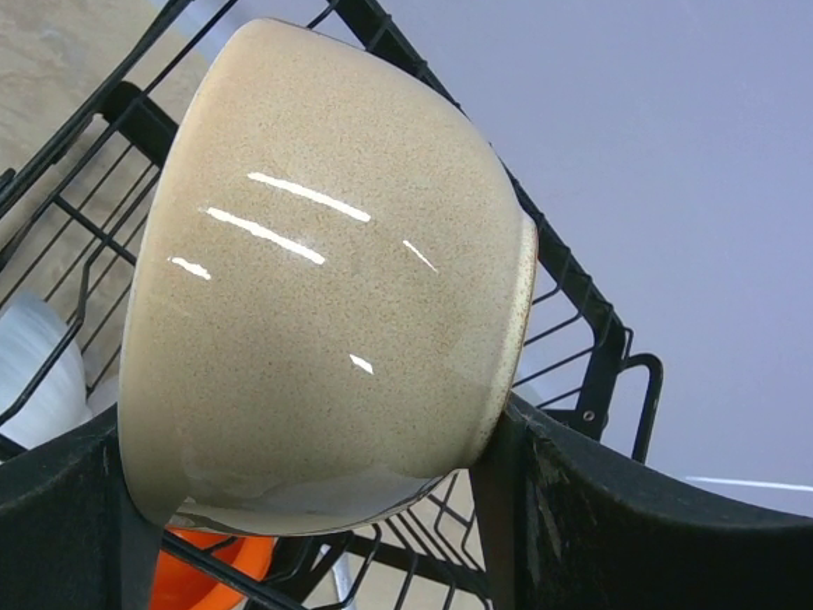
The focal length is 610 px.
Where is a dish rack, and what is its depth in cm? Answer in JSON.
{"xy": [46, 242], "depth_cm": 38.7}
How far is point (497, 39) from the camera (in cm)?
38.4
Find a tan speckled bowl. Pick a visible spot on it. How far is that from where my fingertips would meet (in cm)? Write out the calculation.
Where the fingertips would meet: at (321, 384), depth ≈ 15.0 cm
Tan speckled bowl: at (330, 297), depth ≈ 9.2 cm
Forward = object depth - fingertip depth = 9.2 - 15.0 = -5.8 cm
Right of the fingertips ≈ 0.2 cm
Down from the fingertips ≈ -1.9 cm
Total distance = √(forward² + right² + down²) = √((-5.8)² + 0.2² + (-1.9)²) = 6.1 cm
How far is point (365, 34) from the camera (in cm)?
23.3
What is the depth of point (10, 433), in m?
0.256
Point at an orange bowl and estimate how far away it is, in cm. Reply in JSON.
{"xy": [195, 599], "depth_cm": 31.9}
